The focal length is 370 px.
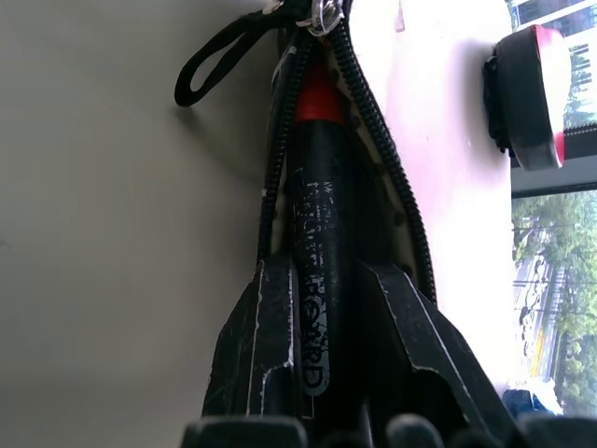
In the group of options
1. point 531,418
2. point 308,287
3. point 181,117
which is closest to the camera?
point 531,418

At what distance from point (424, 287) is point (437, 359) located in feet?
0.12

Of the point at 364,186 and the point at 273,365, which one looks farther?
the point at 364,186

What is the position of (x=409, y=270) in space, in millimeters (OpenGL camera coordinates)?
(30, -12, -95)

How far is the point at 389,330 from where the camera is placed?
0.07 meters

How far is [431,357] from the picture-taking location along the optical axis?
0.06m

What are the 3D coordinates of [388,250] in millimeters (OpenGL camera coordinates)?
(25, -7, -99)

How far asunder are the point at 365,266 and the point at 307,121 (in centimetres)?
4.3

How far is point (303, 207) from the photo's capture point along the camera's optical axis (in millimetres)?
96

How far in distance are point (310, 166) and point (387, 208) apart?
2.4 centimetres

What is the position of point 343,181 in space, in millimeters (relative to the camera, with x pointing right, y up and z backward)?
(14, 11, -99)

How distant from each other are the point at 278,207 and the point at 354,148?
28 mm

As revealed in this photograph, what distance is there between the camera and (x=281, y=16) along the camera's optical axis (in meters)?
0.10

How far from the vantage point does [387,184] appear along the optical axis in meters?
0.10

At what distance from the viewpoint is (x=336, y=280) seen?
86mm

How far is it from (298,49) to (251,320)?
2.87 inches

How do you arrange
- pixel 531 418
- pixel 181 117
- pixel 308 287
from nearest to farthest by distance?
pixel 531 418 → pixel 308 287 → pixel 181 117

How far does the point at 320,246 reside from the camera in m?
0.09

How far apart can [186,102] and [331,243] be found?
8.6 centimetres

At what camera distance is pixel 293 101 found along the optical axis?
0.332 feet

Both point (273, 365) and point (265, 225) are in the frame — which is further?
point (265, 225)

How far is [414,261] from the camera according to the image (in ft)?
0.31
